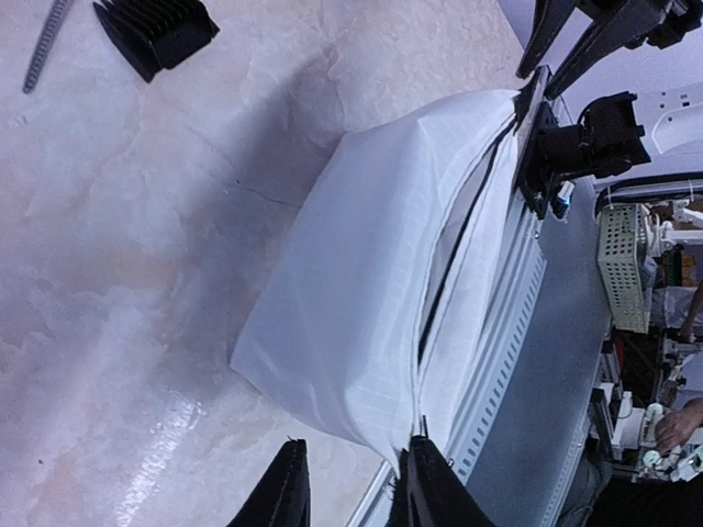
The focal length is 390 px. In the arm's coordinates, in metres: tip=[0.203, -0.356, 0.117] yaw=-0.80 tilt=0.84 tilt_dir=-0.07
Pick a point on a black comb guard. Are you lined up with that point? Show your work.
Black comb guard: at (155, 33)
Where the gripper would land if lowered straight down: (213, 381)
Gap right in the picture ≈ -0.044 m
Gap up in the picture ≈ 0.170 m
Picture right, in the arm's axes = (cos(yaw), sin(yaw)) = (cos(-0.80), sin(-0.80)) = (0.697, -0.717)
Picture up, in the arm's axes = (-sin(yaw), cos(yaw)) = (0.717, 0.697)
Move = gap right · picture right + gap up · picture up = -0.044 · (0.697, -0.717) + 0.170 · (0.717, 0.697) = (0.091, 0.150) m
Goal = tip + move = (0.203, -0.356) + (0.091, 0.150) = (0.294, -0.206) m
Length of the move = √(0.091² + 0.150²) = 0.175 m
Lined up (within 0.02 m)? 0.175 ≥ 0.02, so no
